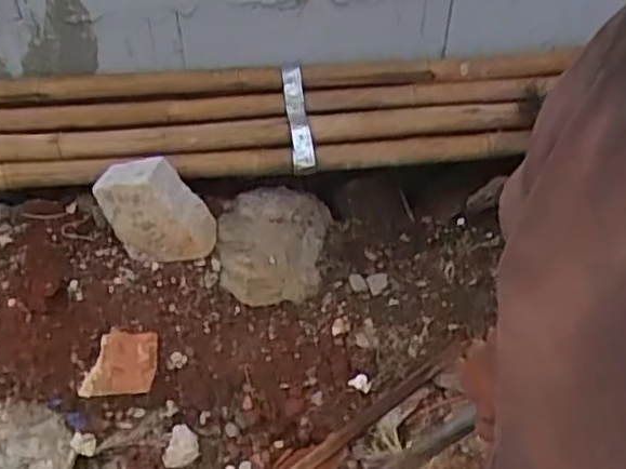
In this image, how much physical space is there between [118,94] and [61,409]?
669 mm

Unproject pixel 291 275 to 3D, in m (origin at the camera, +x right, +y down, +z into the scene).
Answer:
(-0.045, 0.084, 1.510)

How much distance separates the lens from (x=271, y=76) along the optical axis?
1623 millimetres

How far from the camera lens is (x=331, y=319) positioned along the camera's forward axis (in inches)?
59.14

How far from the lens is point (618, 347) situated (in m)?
0.249

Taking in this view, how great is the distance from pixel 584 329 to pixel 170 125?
142.7 cm

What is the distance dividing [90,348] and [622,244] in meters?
1.319

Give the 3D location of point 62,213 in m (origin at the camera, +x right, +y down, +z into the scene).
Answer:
(-0.535, -0.045, 1.547)

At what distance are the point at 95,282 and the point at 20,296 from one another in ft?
0.495

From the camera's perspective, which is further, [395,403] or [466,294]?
[466,294]

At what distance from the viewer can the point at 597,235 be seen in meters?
0.271

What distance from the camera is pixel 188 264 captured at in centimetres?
150.1

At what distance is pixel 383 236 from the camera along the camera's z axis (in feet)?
5.642

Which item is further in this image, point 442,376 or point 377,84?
point 377,84

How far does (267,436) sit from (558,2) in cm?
112.8

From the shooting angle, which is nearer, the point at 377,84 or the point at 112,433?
the point at 112,433

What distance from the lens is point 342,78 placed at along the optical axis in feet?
5.391

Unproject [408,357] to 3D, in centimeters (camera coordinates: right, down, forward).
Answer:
(19.0, 24.6, 146.7)

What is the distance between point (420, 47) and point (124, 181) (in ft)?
2.357

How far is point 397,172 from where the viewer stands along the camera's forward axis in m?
1.796

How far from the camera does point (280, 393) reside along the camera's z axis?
147.4 cm
